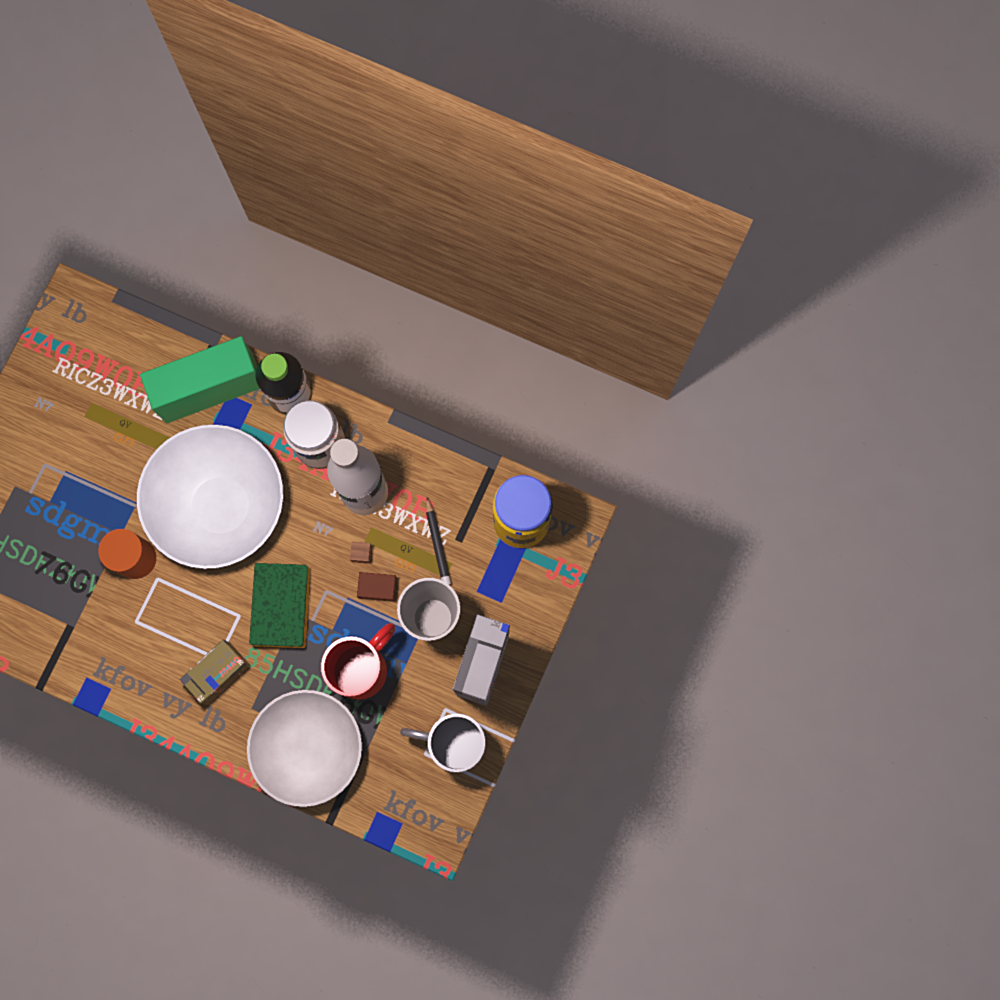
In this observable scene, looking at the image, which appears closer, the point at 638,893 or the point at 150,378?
the point at 150,378

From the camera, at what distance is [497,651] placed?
150.8 centimetres

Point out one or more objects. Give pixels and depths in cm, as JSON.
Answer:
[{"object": "block", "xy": [376, 586], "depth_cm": 167.2}, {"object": "jar", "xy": [522, 511], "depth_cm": 157.9}]

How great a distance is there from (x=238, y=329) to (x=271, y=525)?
0.827m

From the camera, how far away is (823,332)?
2.395m

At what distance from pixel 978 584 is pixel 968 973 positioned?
0.637m

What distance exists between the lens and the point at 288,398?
166.2 centimetres

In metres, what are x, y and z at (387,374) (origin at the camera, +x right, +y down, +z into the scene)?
(-0.198, -0.221, 2.380)

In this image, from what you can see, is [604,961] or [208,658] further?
[604,961]

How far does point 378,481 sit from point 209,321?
928mm

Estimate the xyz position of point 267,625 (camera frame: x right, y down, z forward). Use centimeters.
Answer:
(-28.5, 15.4, 165.6)

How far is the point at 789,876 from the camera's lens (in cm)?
222.2

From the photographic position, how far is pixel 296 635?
1654mm

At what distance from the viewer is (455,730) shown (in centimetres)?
165.8

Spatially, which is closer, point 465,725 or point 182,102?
point 465,725

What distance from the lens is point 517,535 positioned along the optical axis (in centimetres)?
160.3

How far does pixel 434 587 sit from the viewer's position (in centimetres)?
161.9

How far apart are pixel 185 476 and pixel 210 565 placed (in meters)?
0.140
